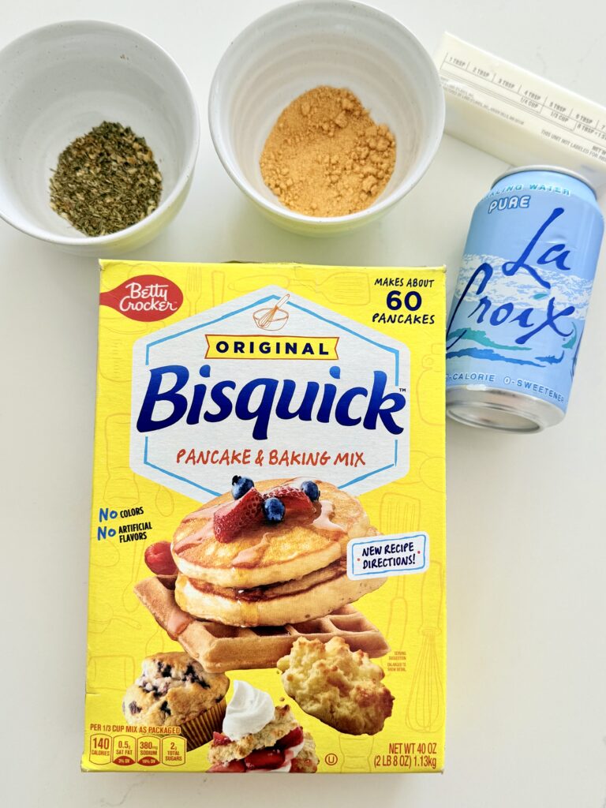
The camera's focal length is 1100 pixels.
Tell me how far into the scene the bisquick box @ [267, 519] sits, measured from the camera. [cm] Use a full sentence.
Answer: The bisquick box @ [267, 519] has a depth from the camera of 51.8 centimeters.
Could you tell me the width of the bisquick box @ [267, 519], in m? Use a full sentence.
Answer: For the bisquick box @ [267, 519], the width is 0.165 meters.
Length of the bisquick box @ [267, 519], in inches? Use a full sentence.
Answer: A ruler laid along the bisquick box @ [267, 519] would read about 9.4 inches.
